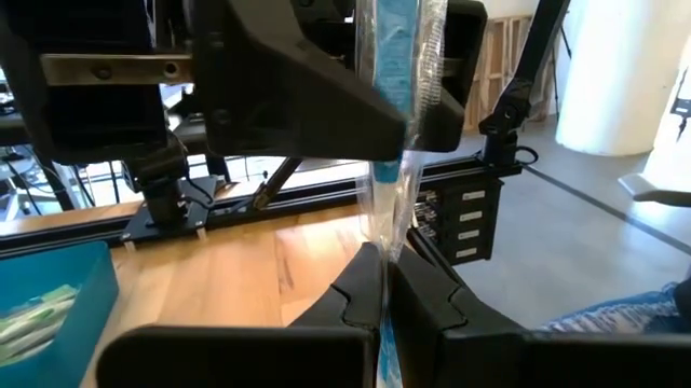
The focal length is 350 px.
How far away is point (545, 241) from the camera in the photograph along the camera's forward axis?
1.855 meters

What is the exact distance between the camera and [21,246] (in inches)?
21.95

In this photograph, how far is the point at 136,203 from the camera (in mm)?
689

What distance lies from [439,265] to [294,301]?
19.0 cm

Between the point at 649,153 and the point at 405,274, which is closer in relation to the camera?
the point at 405,274

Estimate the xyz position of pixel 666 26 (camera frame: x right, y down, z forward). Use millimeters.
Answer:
(2128, -1148, 2321)

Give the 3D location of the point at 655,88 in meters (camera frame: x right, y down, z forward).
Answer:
(2.239, -0.794, 2.520)

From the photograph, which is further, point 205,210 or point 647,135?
point 647,135

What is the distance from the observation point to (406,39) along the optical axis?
8.7cm

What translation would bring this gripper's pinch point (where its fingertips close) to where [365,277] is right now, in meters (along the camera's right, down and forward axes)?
(-0.006, -0.001, -0.030)

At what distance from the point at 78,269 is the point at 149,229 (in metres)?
0.126

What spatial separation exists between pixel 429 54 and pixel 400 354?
0.247ft

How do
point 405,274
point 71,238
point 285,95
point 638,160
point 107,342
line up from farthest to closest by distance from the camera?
point 638,160, point 71,238, point 107,342, point 285,95, point 405,274

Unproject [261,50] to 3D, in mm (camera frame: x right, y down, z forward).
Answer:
(-25, -43, 100)

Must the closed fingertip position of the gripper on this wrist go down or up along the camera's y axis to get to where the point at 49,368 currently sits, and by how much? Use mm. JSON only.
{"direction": "down", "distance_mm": 128}

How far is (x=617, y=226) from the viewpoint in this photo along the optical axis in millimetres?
1931

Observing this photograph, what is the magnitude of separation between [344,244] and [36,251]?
0.483 m

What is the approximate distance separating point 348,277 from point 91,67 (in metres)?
0.108

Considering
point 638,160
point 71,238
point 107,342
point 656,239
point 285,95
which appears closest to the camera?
point 285,95

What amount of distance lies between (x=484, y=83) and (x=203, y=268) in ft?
11.495

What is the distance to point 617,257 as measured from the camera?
1705mm

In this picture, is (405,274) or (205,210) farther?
(205,210)

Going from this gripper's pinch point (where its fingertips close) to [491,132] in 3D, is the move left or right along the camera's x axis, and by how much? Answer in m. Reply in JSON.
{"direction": "right", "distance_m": 0.252}

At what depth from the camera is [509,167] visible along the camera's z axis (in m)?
0.666

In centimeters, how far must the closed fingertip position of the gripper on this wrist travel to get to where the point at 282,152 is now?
4.6

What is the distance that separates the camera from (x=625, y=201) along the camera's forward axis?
2.149 meters

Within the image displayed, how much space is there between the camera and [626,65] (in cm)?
249.3
